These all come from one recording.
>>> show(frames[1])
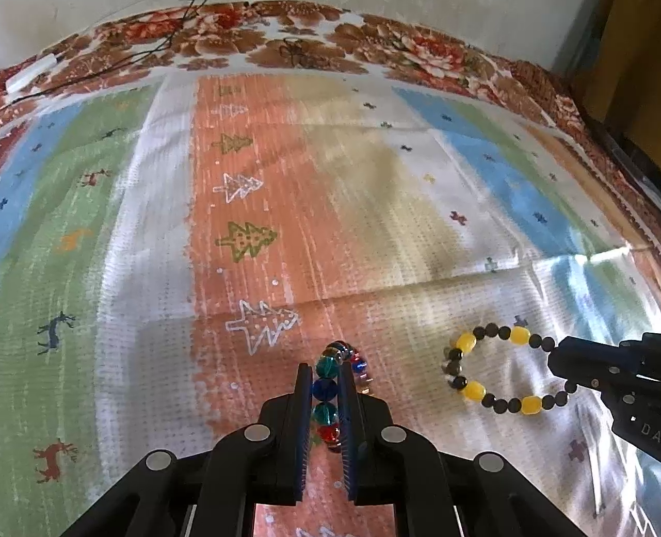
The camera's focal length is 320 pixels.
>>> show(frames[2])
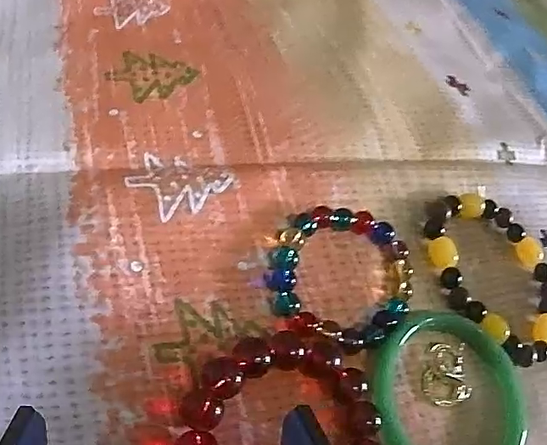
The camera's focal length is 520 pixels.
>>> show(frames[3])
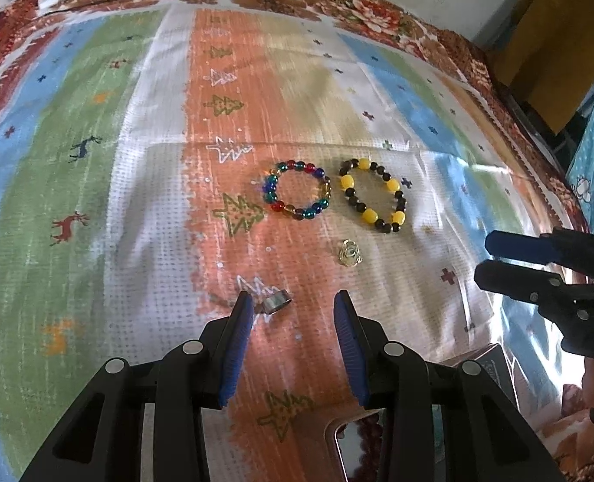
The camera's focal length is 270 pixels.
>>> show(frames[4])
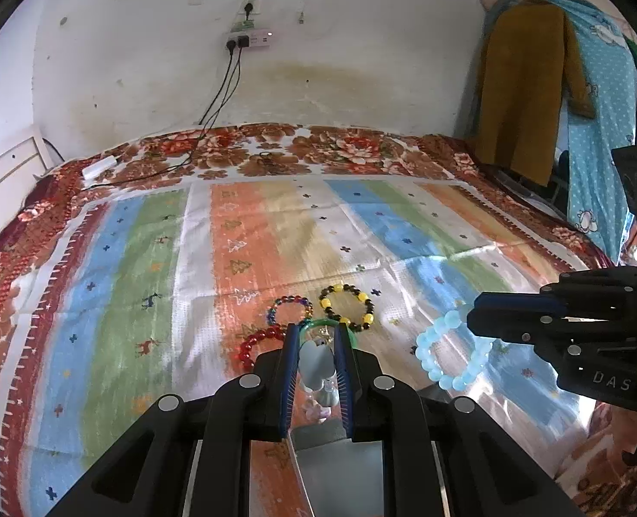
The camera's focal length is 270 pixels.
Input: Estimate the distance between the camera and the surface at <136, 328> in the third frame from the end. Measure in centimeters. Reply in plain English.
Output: It's about 16.4 centimeters away.
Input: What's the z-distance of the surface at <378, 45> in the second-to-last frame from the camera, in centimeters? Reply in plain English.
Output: I'd estimate 53.5 centimeters.
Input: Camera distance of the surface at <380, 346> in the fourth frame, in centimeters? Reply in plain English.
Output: About 32.1 centimeters.
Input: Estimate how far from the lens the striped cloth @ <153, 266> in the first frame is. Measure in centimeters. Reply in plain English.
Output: Depth: 19.2 centimeters.
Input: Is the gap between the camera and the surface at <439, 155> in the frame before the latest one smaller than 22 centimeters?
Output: nope
